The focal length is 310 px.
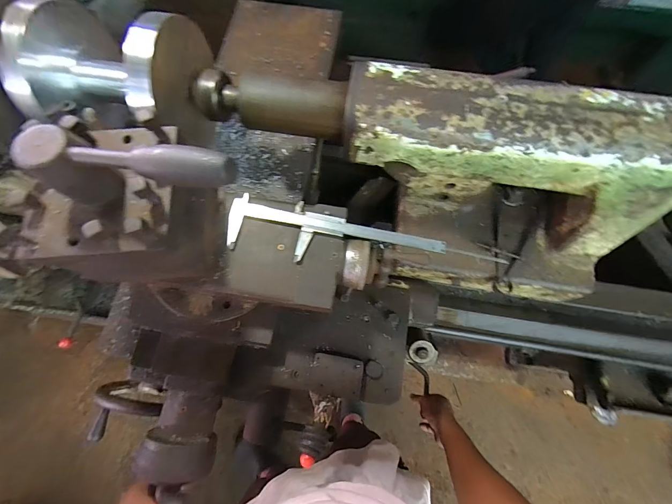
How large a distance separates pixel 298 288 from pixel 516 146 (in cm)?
30.0

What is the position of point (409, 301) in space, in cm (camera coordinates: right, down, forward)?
(12.2, 8.1, 51.5)

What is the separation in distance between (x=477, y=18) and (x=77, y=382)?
90.35 inches

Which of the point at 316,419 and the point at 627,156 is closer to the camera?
the point at 627,156

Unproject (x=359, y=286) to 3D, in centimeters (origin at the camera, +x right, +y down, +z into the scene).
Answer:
(3.0, 4.5, 40.5)

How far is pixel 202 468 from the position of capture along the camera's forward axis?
44.5 cm

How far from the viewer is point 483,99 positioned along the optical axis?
1.119 feet

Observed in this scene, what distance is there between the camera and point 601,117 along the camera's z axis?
0.333m

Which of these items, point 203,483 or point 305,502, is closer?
point 305,502

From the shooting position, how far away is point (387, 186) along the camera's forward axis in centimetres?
69.3

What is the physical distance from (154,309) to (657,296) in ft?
3.048

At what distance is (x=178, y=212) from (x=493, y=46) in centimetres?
149.0

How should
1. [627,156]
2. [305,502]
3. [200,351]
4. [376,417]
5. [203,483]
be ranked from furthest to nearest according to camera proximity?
1. [376,417]
2. [203,483]
3. [200,351]
4. [305,502]
5. [627,156]

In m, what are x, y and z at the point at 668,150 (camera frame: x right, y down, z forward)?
(0.349, -0.106, 0.326)

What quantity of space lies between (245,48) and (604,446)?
5.937ft

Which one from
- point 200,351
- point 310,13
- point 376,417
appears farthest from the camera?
point 376,417

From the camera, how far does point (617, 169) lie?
0.343 m

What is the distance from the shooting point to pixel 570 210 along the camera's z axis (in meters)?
0.450

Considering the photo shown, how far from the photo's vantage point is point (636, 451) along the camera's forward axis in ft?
3.939

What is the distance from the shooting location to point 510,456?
1.260 m

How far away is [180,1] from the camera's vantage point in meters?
2.145

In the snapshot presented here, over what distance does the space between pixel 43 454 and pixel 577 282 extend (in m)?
1.947

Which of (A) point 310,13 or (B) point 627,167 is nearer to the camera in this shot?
(B) point 627,167
